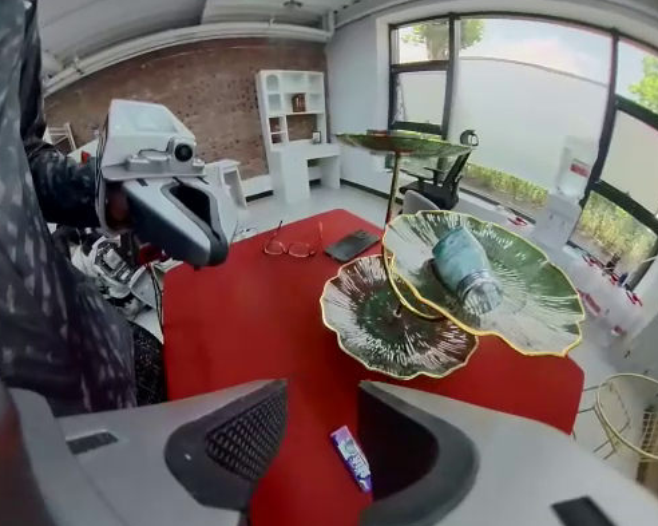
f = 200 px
What distance separates the point at (472, 135) from the camera?
a) 0.7 meters
b) 7.2 meters
c) 1.5 meters
d) 3.3 meters
Answer:
c)
Which has the larger distance to the camera, the point at (282, 193) or the point at (193, 391)?
a) the point at (193, 391)
b) the point at (282, 193)
Answer:
b)
how far between the point at (318, 173) and the point at (282, 193)
a) 1.0 meters
b) 1.5 meters
Answer:
a)
If you measured from the camera, would the point at (201, 234) or the point at (318, 173) be closer?
a) the point at (318, 173)
b) the point at (201, 234)
Answer:
b)
How far apart are the point at (302, 214) and the point at (193, 391) in real space, point to point?
a) 1.5 meters
b) 2.6 meters
c) 0.8 meters
Answer:
b)
camera to the point at (302, 214) distance pls
a) 6.0 meters
b) 2.7 meters
c) 1.8 meters
d) 4.0 meters
Answer:
b)
